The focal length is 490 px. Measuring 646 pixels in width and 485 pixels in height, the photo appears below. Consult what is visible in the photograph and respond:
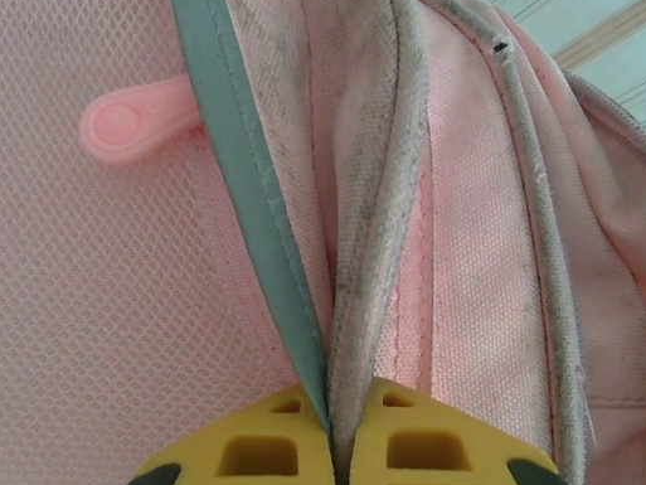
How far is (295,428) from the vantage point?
7.4 cm

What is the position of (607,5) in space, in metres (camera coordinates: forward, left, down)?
(0.530, -0.321, -0.267)

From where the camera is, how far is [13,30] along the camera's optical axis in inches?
4.35

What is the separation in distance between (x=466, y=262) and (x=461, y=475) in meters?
0.06

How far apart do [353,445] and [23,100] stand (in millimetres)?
104

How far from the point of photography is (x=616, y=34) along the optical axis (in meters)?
0.54

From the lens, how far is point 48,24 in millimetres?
110

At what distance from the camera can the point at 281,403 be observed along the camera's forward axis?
0.08m

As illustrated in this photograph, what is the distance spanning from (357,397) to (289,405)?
0.037 ft

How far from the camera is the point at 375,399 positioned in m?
0.08

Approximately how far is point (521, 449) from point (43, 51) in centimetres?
12.4

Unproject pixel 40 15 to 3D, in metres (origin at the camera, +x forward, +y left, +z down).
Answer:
(0.110, 0.064, -0.051)

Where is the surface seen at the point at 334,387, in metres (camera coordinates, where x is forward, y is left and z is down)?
(0.080, -0.002, 0.023)

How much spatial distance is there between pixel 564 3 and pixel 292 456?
64.1 centimetres

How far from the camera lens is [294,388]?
8.7 centimetres

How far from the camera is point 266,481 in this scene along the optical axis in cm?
6.2

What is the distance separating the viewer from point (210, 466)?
0.07 metres
